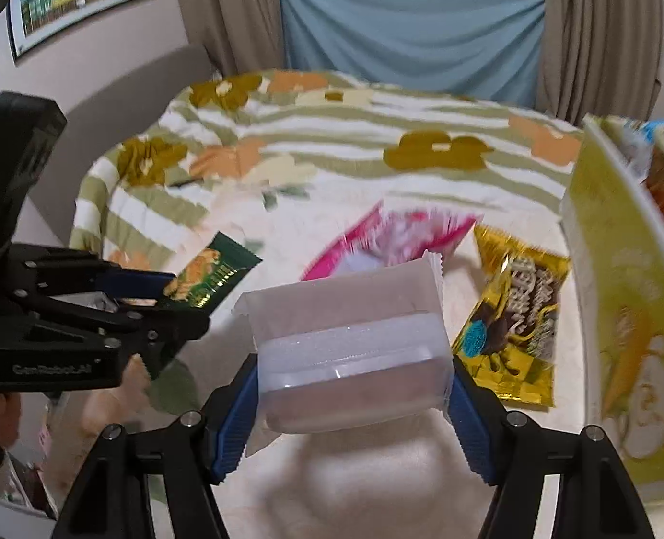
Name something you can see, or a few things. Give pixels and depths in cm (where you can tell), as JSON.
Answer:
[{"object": "gold snack bag", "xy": [516, 326]}, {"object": "yellow-green box", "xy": [638, 340]}, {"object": "frosted white pack", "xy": [346, 340], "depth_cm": 10.8}, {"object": "bed", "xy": [351, 484], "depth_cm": 14.4}, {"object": "pink bag", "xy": [394, 240]}]

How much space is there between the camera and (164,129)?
789 mm

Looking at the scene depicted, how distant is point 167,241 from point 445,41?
131.3 centimetres

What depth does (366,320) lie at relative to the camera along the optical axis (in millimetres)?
114

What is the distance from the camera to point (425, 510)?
123mm

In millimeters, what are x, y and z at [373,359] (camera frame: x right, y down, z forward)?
(15, 32, 102)

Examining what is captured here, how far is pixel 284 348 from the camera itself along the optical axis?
0.11 meters

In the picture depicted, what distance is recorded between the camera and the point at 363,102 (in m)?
0.84

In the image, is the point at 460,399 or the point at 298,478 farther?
the point at 298,478

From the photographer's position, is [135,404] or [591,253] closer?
[591,253]

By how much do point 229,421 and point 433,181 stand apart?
0.61 meters

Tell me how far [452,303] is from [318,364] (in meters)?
0.15

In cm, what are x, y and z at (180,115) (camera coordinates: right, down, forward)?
(-52.8, -53.5, 81.6)

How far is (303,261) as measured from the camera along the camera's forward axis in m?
0.26

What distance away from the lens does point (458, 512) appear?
0.12 meters

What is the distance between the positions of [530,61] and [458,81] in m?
0.37

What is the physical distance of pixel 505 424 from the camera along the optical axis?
0.07m

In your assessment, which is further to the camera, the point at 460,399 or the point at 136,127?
the point at 136,127
